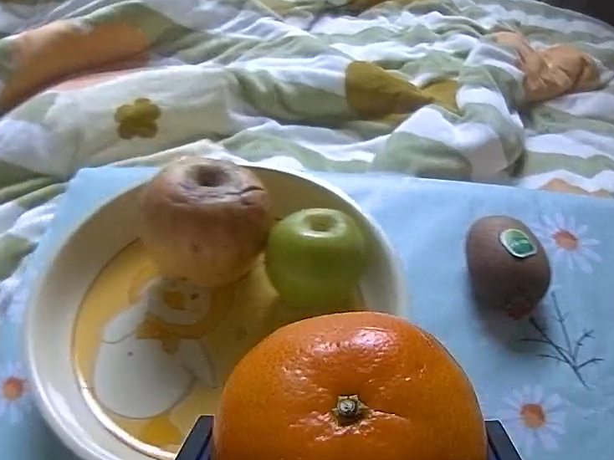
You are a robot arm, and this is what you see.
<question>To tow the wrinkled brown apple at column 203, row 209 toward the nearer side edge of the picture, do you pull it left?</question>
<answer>yes</answer>
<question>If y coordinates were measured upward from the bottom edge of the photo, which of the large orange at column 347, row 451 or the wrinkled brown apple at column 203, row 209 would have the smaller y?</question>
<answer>the large orange</answer>
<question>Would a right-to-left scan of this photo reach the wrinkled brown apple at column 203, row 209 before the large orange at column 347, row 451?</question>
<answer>no</answer>
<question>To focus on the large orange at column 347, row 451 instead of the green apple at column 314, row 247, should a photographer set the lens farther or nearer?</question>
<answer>nearer</answer>
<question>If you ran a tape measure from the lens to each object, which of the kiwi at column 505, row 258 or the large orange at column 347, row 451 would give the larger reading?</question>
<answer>the kiwi</answer>
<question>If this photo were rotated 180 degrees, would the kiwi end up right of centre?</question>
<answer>no</answer>
